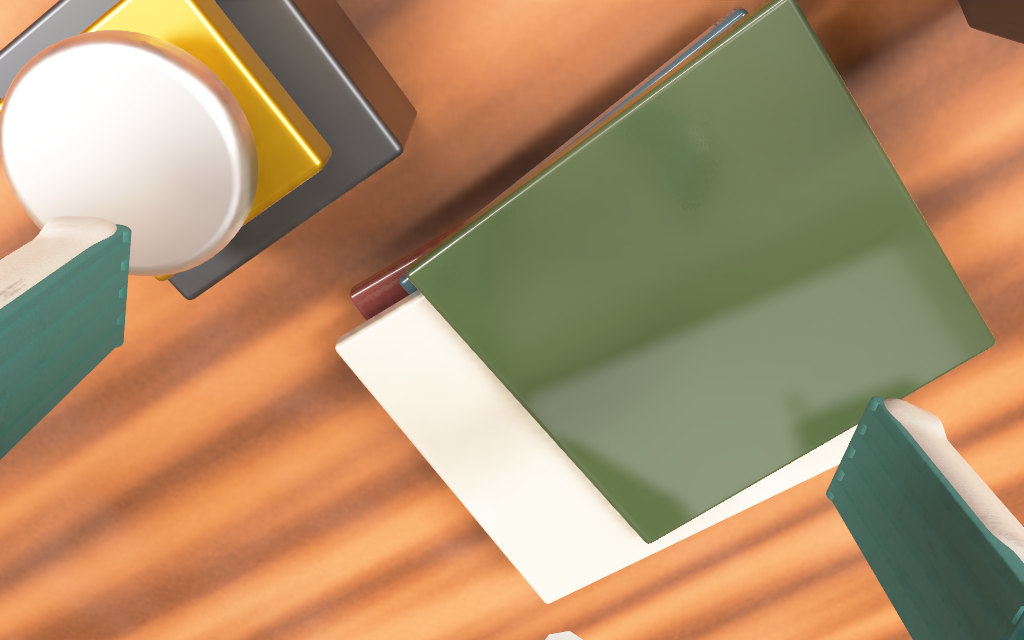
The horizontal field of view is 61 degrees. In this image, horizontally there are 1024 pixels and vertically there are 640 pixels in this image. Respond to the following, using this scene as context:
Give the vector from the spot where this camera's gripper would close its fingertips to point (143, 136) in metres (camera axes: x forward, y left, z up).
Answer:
(0.013, 0.076, 0.048)

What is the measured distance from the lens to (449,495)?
1.125 feet

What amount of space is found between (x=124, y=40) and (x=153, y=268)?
0.050 meters

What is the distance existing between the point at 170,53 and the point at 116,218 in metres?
0.039

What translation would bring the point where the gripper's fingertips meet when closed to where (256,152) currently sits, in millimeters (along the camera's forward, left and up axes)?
(23, 55, 47)

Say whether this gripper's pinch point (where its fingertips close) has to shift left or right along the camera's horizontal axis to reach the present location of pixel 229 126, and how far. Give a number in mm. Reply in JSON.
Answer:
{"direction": "left", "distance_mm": 58}

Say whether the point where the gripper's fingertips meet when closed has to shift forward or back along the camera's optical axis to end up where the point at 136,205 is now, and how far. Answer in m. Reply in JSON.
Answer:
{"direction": "forward", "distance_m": 0.020}

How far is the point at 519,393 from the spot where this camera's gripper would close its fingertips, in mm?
104

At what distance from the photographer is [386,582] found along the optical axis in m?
0.362

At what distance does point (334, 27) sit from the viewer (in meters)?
0.241

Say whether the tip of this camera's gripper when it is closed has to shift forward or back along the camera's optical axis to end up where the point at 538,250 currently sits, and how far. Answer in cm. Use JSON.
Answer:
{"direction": "forward", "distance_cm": 8.2}

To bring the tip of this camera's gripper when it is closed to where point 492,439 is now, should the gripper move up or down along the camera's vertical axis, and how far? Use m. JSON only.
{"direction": "down", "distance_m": 0.031}

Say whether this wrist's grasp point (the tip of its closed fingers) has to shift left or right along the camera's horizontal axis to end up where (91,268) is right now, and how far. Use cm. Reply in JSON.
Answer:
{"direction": "left", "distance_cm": 6.8}

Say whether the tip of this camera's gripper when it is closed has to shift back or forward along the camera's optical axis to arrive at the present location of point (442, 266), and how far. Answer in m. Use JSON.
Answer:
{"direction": "forward", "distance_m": 0.084}

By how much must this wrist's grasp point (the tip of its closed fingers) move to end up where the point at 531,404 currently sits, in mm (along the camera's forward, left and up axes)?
(105, -8, -18)

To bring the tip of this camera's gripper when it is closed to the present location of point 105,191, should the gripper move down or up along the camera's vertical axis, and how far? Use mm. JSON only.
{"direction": "up", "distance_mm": 37}

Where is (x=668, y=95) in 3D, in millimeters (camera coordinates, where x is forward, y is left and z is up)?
(235, -42, 60)

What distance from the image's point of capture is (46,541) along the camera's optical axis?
352 millimetres

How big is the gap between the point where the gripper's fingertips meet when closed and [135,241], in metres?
0.089

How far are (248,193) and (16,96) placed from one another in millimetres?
50
